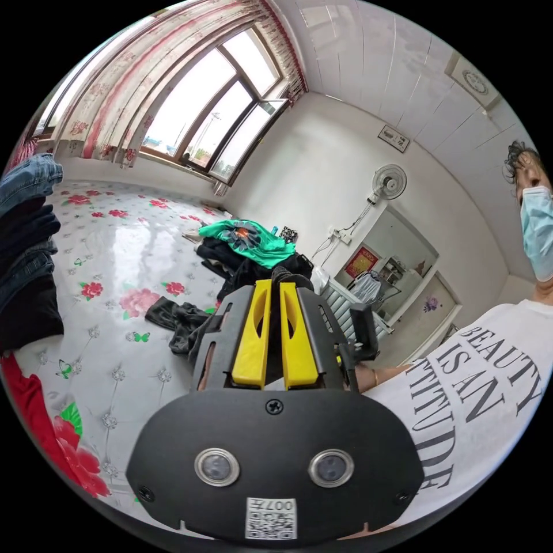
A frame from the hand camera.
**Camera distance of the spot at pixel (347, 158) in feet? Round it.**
6

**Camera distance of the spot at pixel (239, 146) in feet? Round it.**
6

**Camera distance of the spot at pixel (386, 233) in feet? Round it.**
6

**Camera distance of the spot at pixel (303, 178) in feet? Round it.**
7

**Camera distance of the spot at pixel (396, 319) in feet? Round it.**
7

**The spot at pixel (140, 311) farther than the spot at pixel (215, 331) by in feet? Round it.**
1

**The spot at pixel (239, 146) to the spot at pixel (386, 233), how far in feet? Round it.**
8

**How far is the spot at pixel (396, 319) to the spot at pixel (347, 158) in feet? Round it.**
9

